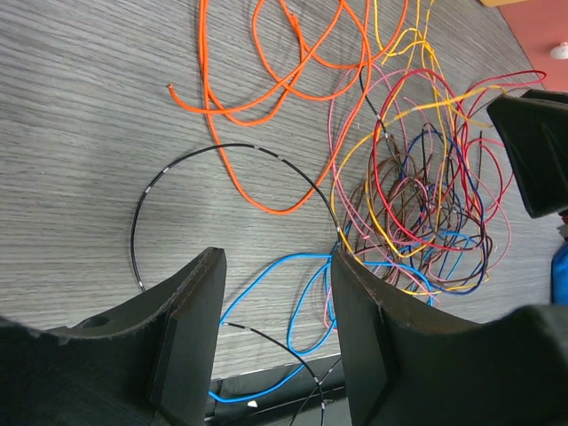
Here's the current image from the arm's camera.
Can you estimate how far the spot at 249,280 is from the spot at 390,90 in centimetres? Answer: 16.9
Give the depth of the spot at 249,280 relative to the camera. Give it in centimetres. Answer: 21.3
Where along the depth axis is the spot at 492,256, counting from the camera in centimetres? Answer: 41.2
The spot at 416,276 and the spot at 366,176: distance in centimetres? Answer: 12.2
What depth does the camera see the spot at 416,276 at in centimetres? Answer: 31.5
